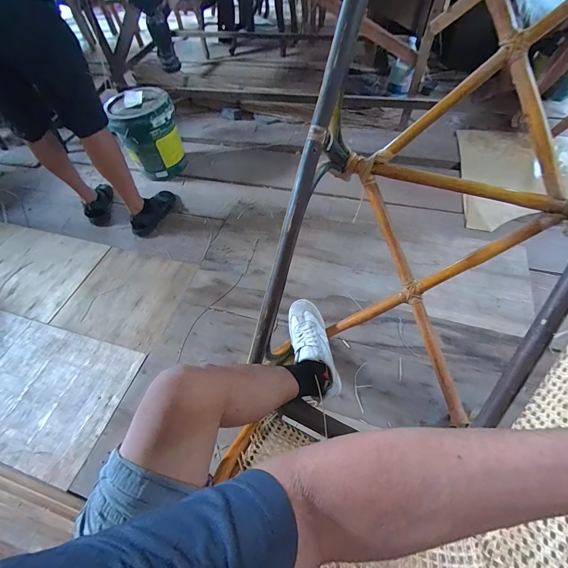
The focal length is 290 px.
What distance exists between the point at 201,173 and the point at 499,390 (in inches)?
62.95

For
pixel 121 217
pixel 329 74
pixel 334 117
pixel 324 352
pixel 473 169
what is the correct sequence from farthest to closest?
pixel 473 169, pixel 121 217, pixel 324 352, pixel 334 117, pixel 329 74

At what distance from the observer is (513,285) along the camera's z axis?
1.036 meters

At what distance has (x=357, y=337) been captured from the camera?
0.977m

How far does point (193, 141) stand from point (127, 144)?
1.442 feet

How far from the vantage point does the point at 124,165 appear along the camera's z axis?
1182mm

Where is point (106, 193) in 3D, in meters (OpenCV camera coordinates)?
(-0.841, -0.428, 1.389)

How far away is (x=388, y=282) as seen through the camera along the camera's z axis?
1118 millimetres

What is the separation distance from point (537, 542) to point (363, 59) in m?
2.789

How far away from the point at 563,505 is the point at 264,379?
1.492ft

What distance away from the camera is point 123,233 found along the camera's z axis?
4.339ft

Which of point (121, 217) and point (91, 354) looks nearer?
point (91, 354)

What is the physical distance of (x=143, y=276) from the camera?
1174 millimetres

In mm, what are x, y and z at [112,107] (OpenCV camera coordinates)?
(-804, -827, 1378)

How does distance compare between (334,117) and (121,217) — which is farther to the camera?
(121,217)

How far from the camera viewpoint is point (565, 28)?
1.502 meters

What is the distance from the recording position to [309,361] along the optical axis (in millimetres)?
708

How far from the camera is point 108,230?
134.3cm

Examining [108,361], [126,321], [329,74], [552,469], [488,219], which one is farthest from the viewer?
[488,219]

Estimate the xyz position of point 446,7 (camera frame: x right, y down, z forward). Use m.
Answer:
(0.690, -1.179, 1.251)

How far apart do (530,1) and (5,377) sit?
9.098 ft

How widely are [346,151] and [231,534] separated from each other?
28.65 inches
